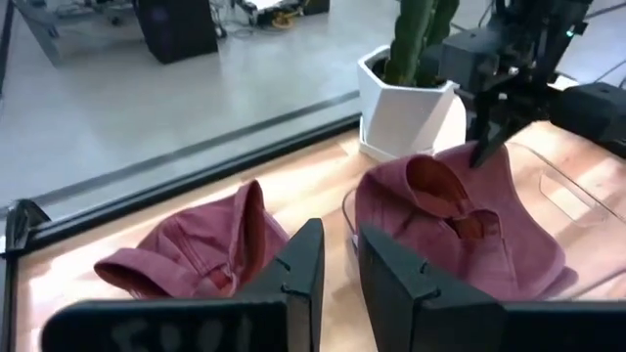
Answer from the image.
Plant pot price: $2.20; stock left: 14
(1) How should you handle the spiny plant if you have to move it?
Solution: Grip it by its white pot and keep clear of the spines.
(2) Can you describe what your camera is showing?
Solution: Two dark red fabric items lie on a light wooden surface near a potted cactus, with black gripper fingers in front and another black robot gripper touching the fabric on the right.
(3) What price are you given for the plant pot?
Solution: $2.20
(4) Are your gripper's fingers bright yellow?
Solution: No, they're black.
(5) Compare the point at x=313, y=16 with the green cactus near x=409, y=44: which one is closer to the camera?
Solution: The green cactus near x=409, y=44
